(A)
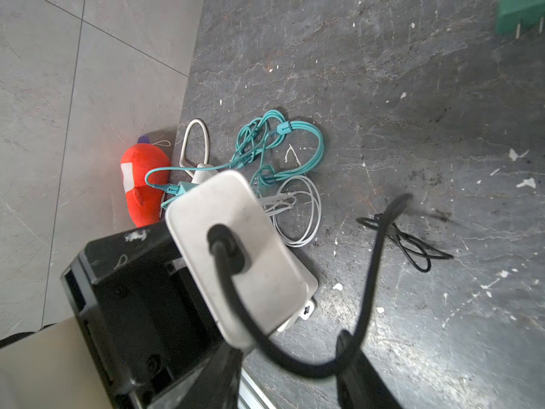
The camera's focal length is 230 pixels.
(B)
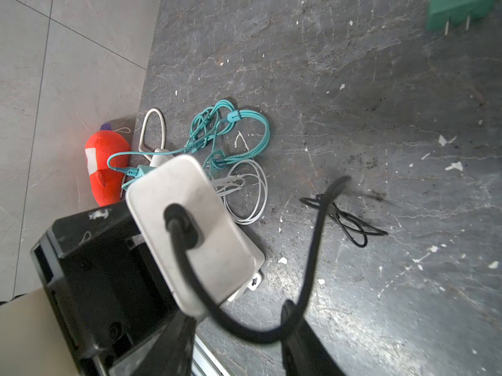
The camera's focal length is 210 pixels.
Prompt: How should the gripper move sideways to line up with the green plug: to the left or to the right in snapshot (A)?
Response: Right.

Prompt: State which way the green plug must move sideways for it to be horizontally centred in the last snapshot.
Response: Left.

